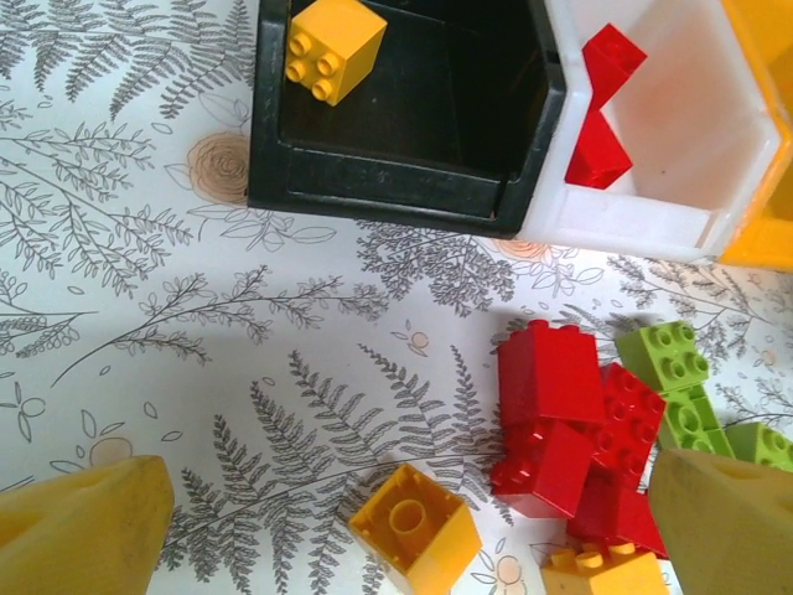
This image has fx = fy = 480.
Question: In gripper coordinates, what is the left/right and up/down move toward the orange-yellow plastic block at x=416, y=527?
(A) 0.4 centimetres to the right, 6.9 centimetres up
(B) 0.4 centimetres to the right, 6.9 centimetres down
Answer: (B)

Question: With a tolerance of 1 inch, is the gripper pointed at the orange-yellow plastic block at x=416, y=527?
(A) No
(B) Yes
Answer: (A)

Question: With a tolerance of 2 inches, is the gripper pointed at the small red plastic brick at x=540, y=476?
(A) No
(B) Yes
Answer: (A)

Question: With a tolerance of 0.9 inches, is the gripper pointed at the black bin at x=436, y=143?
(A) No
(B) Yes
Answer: (A)

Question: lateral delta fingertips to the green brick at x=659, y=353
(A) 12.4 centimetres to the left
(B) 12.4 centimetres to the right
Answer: (B)

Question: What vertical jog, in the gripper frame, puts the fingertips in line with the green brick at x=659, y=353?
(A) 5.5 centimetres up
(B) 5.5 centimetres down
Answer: (B)

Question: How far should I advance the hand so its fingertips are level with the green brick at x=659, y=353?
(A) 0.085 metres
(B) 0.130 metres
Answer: (B)

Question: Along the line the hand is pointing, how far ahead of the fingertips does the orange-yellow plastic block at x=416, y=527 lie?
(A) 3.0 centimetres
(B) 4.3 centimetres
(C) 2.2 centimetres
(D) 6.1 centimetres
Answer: (B)

